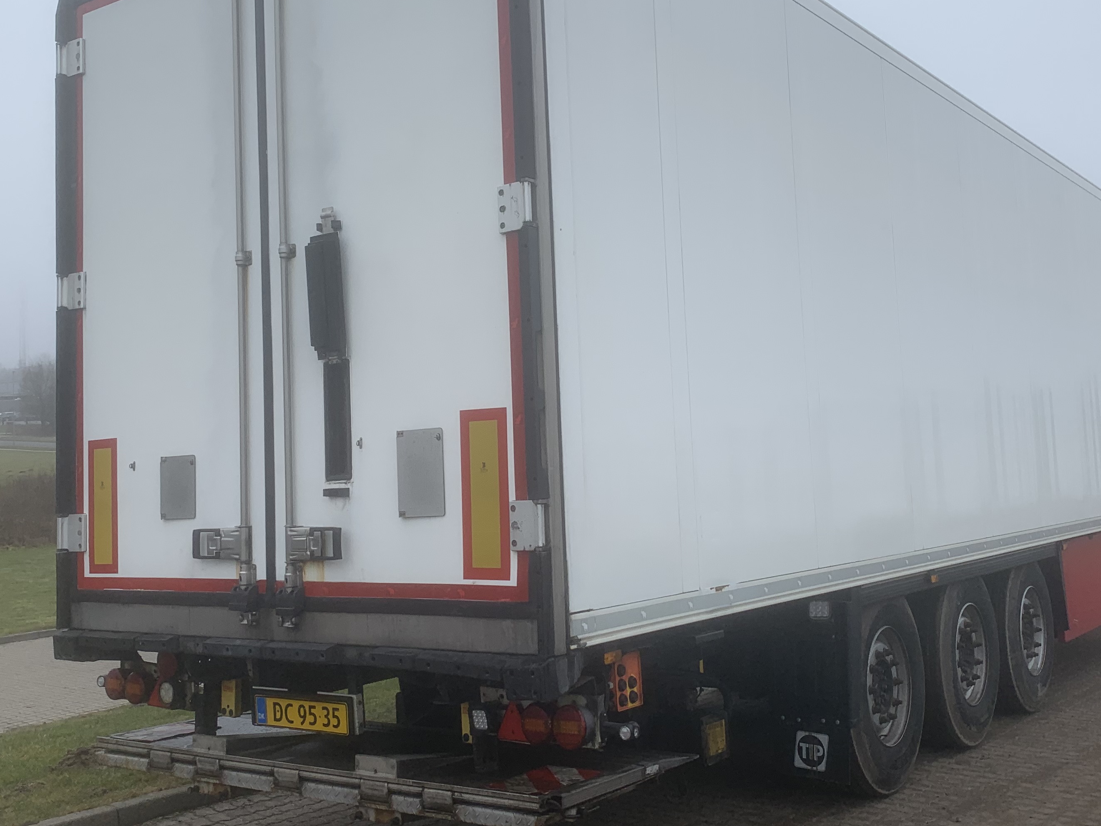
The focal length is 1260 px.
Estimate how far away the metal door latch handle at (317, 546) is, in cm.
456.2
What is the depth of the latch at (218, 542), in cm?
490.0
